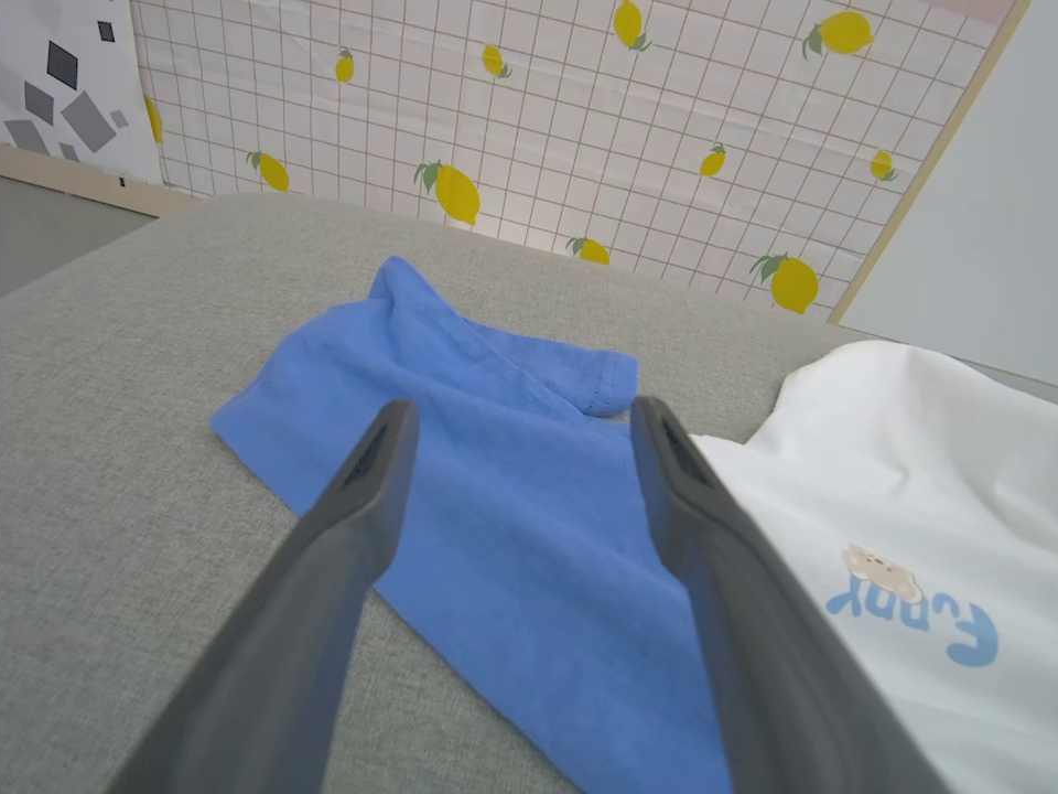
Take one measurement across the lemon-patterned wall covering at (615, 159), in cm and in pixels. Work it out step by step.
True size ≈ 126.1 cm
Opposite edges: (162, 159), (929, 159)
Size in pixels = 929 - 162 = 767 px
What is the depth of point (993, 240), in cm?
92.5
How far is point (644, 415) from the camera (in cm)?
9.9
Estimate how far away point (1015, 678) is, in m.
0.180
